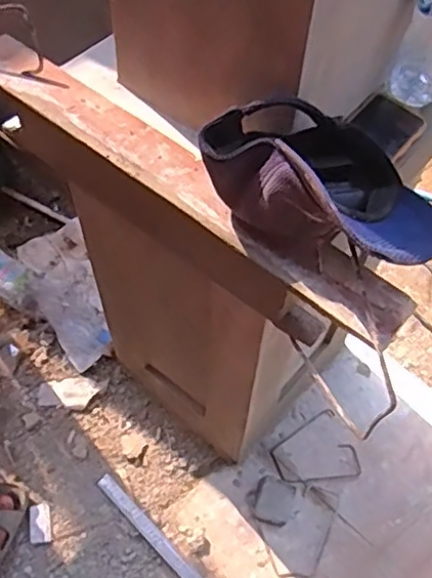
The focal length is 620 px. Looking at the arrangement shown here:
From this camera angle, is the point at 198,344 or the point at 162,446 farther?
the point at 162,446

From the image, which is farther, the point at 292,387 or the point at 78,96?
the point at 292,387

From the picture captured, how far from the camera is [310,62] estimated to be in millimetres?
559

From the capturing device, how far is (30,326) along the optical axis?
1.321m

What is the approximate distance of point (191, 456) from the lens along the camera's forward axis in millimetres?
1296

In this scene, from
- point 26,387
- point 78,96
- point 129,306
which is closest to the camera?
point 78,96

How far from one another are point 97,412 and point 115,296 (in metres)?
0.313

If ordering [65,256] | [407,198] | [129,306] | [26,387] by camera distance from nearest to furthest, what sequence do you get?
1. [407,198]
2. [129,306]
3. [26,387]
4. [65,256]

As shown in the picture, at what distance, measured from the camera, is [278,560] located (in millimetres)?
1219

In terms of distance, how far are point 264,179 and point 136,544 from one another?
873mm

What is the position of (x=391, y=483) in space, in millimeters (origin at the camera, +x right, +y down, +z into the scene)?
(366, 404, 1292)

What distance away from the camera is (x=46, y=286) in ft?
4.353

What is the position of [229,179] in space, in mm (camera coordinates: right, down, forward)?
(13, -102, 586)

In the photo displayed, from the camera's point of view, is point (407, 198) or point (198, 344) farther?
point (198, 344)

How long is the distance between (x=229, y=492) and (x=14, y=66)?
0.896 metres

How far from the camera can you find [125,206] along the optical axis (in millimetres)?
841

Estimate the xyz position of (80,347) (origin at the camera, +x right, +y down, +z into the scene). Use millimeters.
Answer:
(-284, 123, 1322)

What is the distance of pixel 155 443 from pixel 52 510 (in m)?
0.234

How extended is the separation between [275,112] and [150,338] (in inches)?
24.99

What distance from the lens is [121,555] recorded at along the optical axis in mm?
1186

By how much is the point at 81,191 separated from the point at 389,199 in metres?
0.451

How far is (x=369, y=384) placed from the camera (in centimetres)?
139.6

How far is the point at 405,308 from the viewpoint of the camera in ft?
1.990
